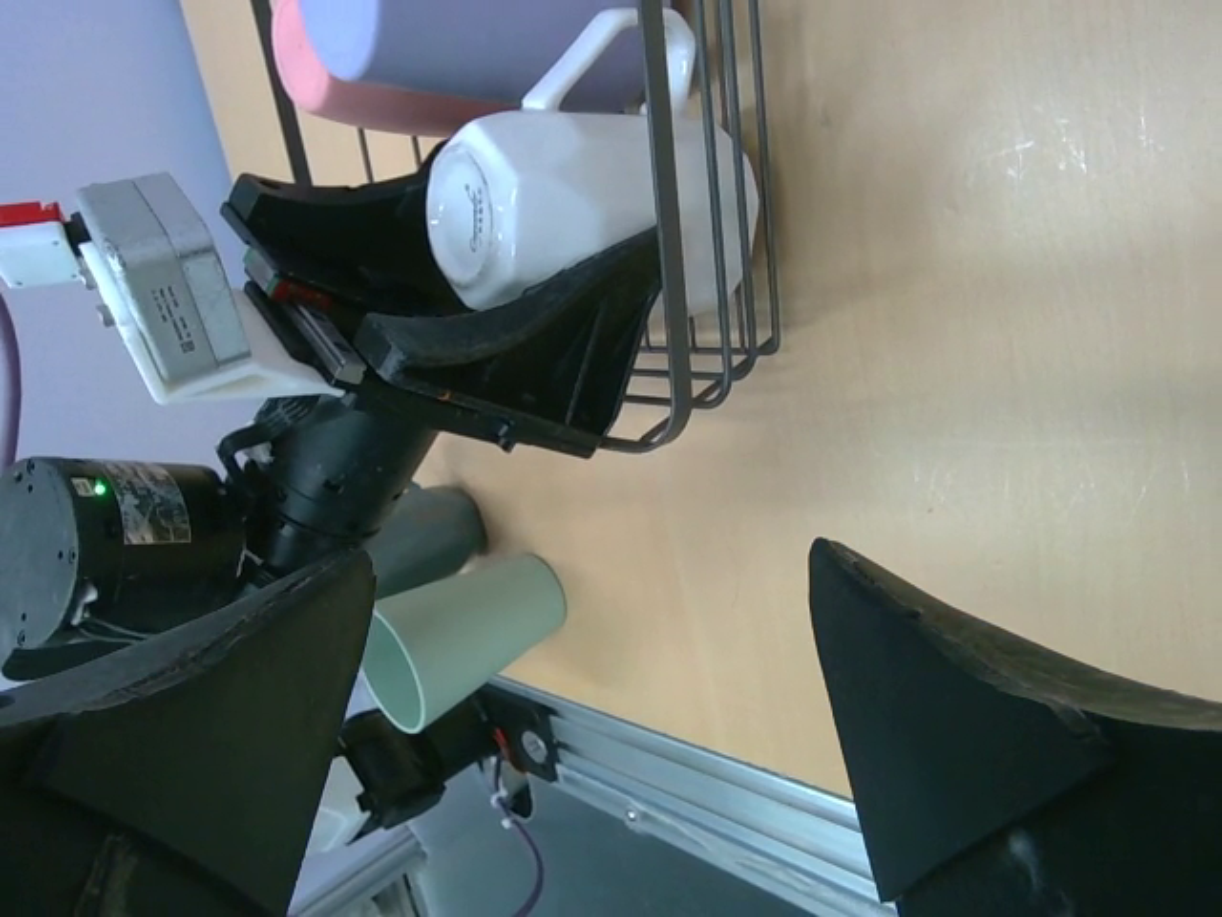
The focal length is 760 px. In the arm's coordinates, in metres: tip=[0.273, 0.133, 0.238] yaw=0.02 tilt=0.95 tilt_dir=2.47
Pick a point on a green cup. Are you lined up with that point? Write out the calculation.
Green cup: at (470, 640)
Where the gripper would land, going straight down: (1008, 390)
Error right in the image: about -0.262 m
Error up in the image: about -0.189 m
Image right, in the arm's axes = (cos(yaw), sin(yaw)) = (cos(0.02), sin(0.02)) = (1.000, 0.020)
Image up, in the arm's axes = (-sin(yaw), cos(yaw)) = (-0.020, 1.000)
Move = error right * image right + error up * image up = -0.262 * (1.000, 0.020) + (-0.189) * (-0.020, 1.000) = (-0.258, -0.194) m
Goal = tip + move = (0.273, 0.133) + (-0.258, -0.194) = (0.015, -0.061) m
Distance to move = sqrt((-0.258)^2 + (-0.194)^2) = 0.323 m
Lined up (within 0.02 m)? 0.323 >= 0.02, so no
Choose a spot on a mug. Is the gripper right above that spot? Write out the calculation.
Mug: at (556, 201)
Where the gripper would land, going straight down: (1008, 390)
Error right in the image: about -0.104 m
Error up in the image: about 0.068 m
Image right, in the arm's axes = (cos(yaw), sin(yaw)) = (cos(0.02), sin(0.02)) = (1.000, 0.020)
Image up, in the arm's axes = (-sin(yaw), cos(yaw)) = (-0.020, 1.000)
Move = error right * image right + error up * image up = -0.104 * (1.000, 0.020) + 0.068 * (-0.020, 1.000) = (-0.105, 0.066) m
Goal = tip + move = (0.273, 0.133) + (-0.105, 0.066) = (0.168, 0.199) m
Distance to move = sqrt((-0.105)^2 + 0.066^2) = 0.124 m
Lined up (within 0.02 m)? 0.124 >= 0.02, so no
